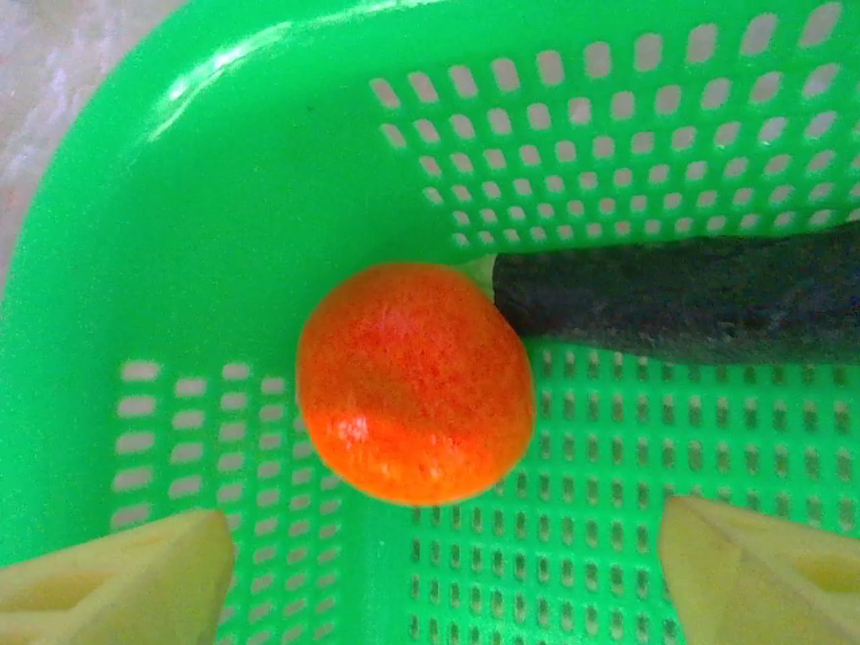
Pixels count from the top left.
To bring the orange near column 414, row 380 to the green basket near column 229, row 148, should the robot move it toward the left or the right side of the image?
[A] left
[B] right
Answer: [A]
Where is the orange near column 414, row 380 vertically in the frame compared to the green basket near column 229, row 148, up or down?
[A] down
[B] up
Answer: [A]
